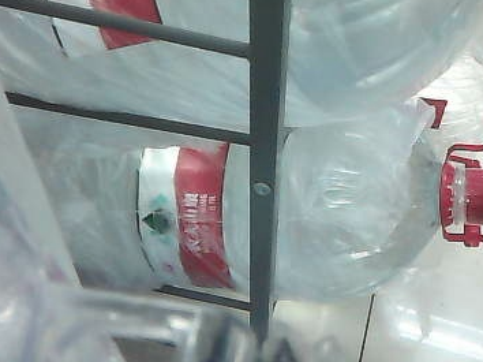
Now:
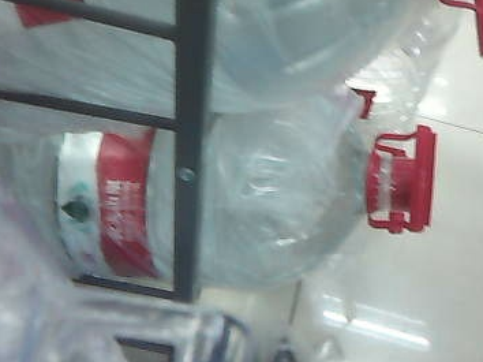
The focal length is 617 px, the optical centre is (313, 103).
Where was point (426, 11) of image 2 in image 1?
out of view
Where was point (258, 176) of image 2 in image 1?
[331, 189]
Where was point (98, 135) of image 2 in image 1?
[176, 150]
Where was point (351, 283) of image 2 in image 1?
[426, 296]
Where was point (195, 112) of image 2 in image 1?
[269, 127]
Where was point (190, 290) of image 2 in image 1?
[266, 301]
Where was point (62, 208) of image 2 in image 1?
[143, 220]
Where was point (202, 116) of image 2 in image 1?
[276, 131]
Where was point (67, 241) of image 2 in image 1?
[148, 252]
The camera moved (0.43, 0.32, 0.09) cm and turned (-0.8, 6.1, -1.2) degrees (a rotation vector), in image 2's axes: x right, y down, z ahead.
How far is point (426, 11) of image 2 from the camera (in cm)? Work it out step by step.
Same point in image 1: out of view, so can't triangulate
Estimated depth ~ 46.8 cm
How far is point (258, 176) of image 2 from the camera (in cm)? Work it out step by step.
Same point in image 1: (331, 189)
Lens distortion: small
With the camera's turn undone = (331, 189) rotated by (0.8, -6.1, 1.2) degrees = (264, 180)
Disparity in x = 264 - 258 = 6 px, too small to triangulate
Estimated depth ~ 60.4 cm
